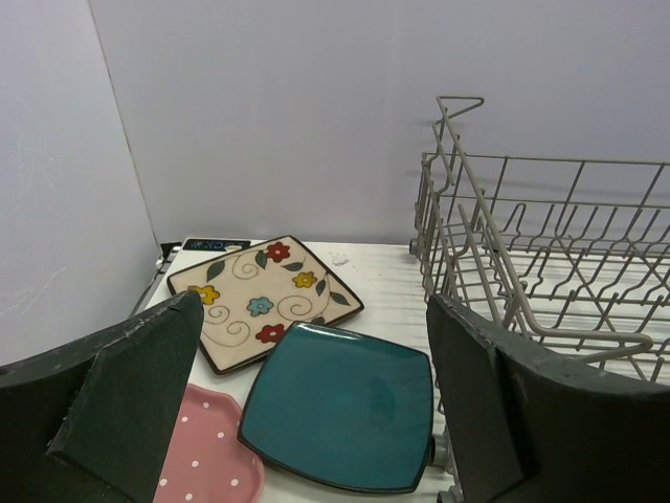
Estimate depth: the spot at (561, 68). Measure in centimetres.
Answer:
About 52.5 cm.
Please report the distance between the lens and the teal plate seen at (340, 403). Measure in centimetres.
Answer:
Estimated at 42.7 cm.
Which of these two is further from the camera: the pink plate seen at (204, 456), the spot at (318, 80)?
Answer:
The spot at (318, 80) is farther.
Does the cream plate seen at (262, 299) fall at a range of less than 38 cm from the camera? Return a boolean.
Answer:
False
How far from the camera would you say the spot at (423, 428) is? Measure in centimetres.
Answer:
The camera is 40.2 cm from the spot at (423, 428).
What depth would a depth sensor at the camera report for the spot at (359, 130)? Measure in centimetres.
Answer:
I'd say 59.0 cm.
